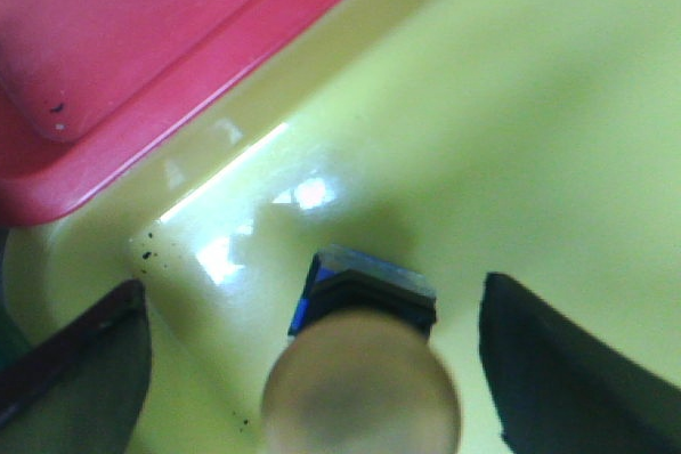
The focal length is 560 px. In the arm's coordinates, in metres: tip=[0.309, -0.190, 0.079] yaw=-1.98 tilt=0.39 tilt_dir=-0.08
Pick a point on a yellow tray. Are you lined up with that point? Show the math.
Yellow tray: at (473, 120)
Spot straight below the gripper: (326, 321)
Error right in the image ≈ 0.039 m
Error up in the image ≈ 0.046 m
Image right, in the arm's axes = (cos(yaw), sin(yaw)) = (cos(-1.98), sin(-1.98)) = (-0.398, -0.917)
Image up, in the arm's axes = (-sin(yaw), cos(yaw)) = (0.917, -0.398)
Move = error right × image right + error up × image up = 0.039 × (-0.398, -0.917) + 0.046 × (0.917, -0.398) = (0.027, -0.054) m
Target = tip + move = (0.309, -0.190) + (0.027, -0.054) = (0.336, -0.244) m
Length of the move = √(0.027² + (-0.054)²) = 0.060 m
Lined up (within 0.02 m)? 0.060 ≥ 0.02, so no
